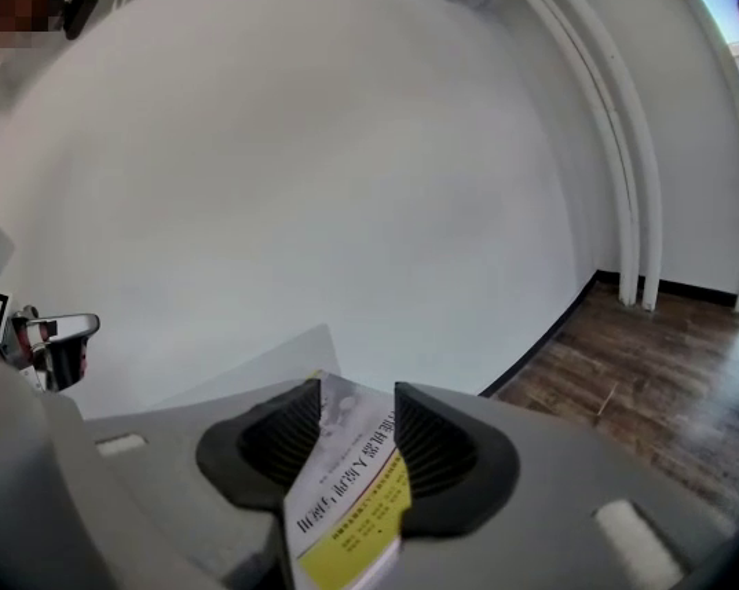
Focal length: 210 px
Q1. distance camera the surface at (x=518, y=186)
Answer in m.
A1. 0.630m or so.

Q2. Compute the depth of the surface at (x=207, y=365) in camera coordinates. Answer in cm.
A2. It's about 48.6cm away.

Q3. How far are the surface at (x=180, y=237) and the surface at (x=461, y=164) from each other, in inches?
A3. Somewhere around 33.1in.

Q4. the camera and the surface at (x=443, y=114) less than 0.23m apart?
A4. No

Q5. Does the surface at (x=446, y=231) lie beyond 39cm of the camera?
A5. Yes

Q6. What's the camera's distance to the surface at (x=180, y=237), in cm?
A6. Maybe 40.2cm.

